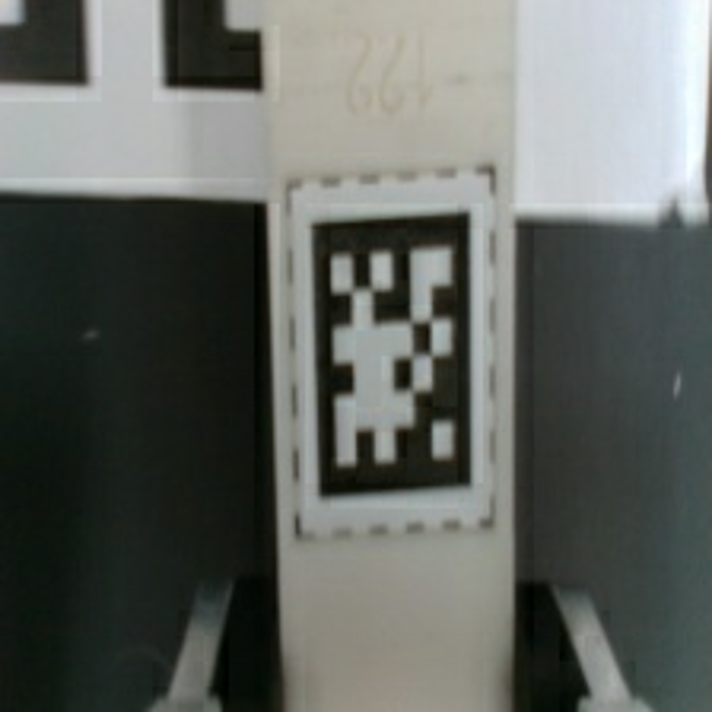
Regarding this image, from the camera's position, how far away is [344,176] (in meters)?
0.066

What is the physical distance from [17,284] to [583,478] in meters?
0.110

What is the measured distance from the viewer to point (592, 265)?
95 millimetres

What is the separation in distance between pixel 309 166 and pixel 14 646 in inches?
3.43

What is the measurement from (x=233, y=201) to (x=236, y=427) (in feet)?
0.080

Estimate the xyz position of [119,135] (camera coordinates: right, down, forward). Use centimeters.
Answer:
(-4.4, -2.2, 9.3)

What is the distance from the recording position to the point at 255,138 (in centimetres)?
9.3

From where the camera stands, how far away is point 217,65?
91mm

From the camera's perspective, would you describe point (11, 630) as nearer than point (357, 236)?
No

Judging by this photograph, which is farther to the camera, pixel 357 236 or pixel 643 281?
pixel 643 281

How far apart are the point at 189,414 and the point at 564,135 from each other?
0.077m

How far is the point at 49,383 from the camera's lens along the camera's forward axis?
0.318 feet

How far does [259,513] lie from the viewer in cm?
9.9

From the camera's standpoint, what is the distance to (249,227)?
9.4cm

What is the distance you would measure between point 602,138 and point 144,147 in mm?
84

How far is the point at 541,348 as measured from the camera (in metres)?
0.096

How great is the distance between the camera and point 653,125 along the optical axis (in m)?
0.093

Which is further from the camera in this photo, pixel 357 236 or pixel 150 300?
pixel 150 300

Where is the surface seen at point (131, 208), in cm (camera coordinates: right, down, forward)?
(-4.3, -1.5, 9.4)

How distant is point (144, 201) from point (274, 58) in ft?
0.135

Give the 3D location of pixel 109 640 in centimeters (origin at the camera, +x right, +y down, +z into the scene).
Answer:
(-5.1, 3.3, 10.1)
